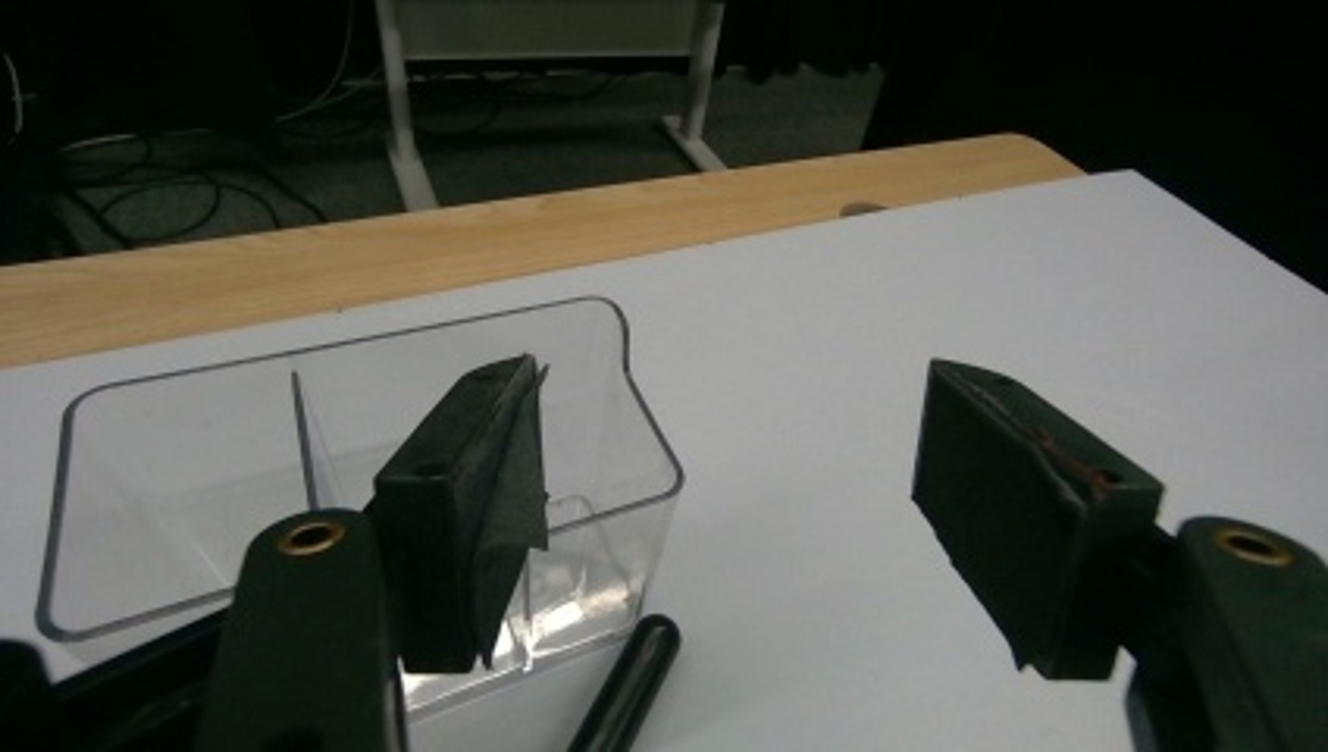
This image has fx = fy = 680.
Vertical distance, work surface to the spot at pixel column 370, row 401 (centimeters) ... 8
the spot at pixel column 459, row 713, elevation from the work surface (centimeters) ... 0
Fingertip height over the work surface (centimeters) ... 14
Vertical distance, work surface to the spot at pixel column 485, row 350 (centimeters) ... 9
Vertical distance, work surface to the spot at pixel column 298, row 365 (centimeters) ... 10
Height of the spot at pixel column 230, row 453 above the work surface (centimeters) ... 7
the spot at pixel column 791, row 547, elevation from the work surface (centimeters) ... 0
